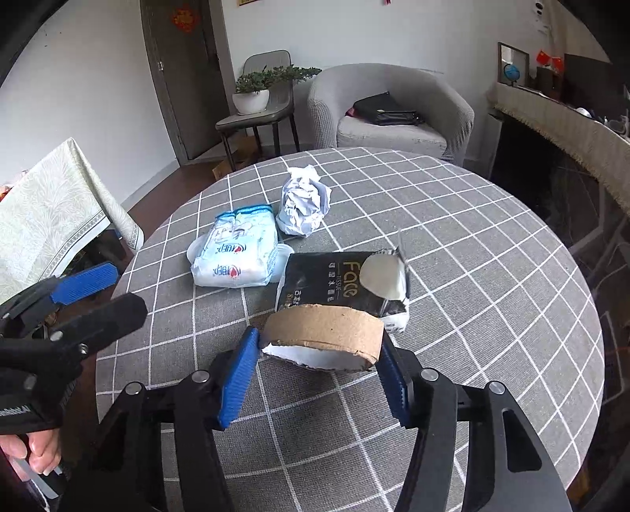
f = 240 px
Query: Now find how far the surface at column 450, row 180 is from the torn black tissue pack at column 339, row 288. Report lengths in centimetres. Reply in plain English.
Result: The 3D distance between the torn black tissue pack at column 339, row 288 and the surface at column 450, row 180 comes to 23.2 centimetres.
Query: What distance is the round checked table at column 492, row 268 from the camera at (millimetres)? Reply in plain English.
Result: The distance from the camera to the round checked table at column 492, row 268 is 158 millimetres.
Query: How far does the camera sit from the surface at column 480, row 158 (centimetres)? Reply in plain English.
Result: The surface at column 480, row 158 appears at a camera distance of 117.7 centimetres.
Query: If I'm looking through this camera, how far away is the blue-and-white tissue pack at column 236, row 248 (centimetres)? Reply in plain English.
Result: The distance between the lens and the blue-and-white tissue pack at column 236, row 248 is 15.8 centimetres.
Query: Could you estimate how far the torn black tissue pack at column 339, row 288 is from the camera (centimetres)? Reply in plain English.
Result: The camera is separated from the torn black tissue pack at column 339, row 288 by 13.9 centimetres.
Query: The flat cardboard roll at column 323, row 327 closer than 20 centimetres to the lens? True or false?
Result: True
